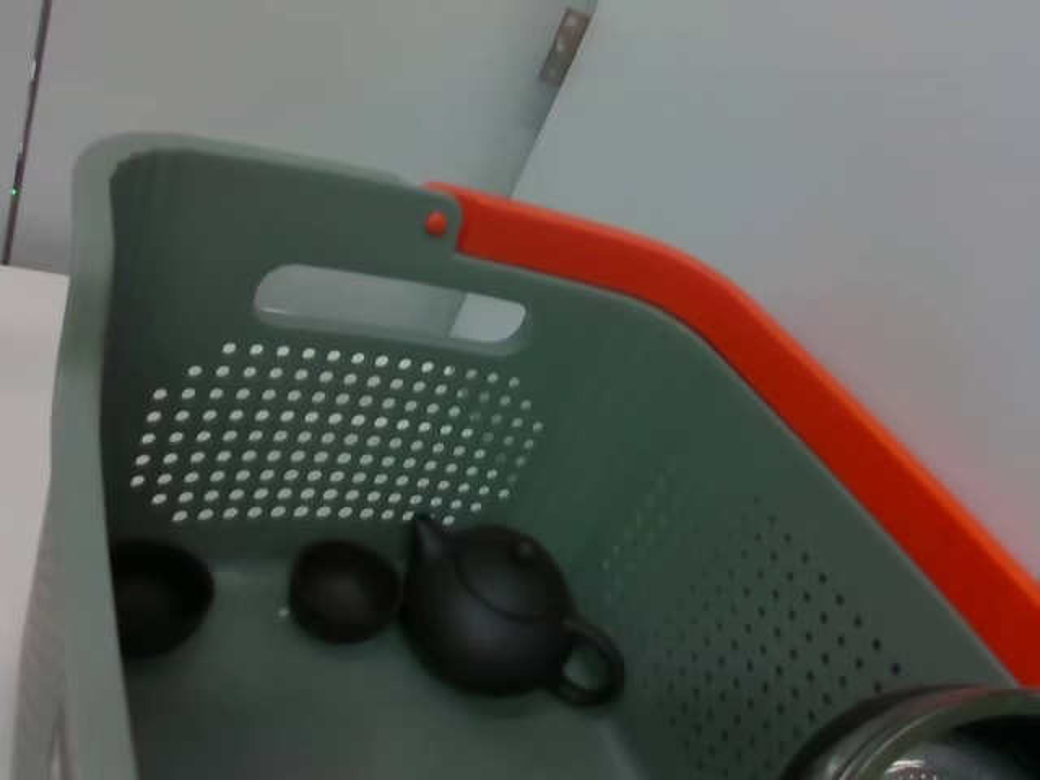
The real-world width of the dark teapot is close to 8.0cm.
